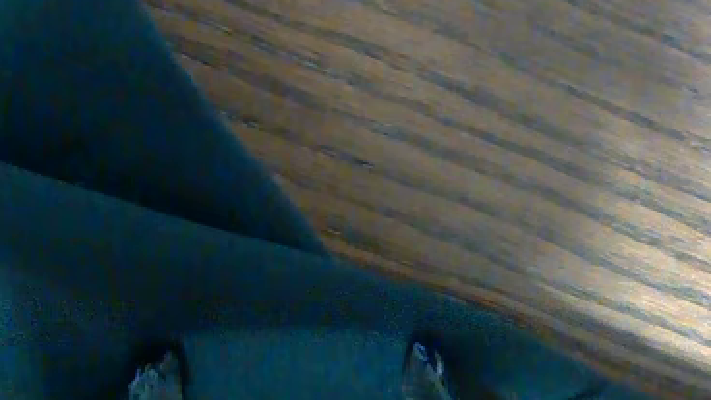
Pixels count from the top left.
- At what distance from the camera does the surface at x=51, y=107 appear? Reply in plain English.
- Its depth is about 3.3 inches.
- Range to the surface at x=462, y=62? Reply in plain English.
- Looks like 3.7 inches.
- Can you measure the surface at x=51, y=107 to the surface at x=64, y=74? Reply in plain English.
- I get 0.2 inches.
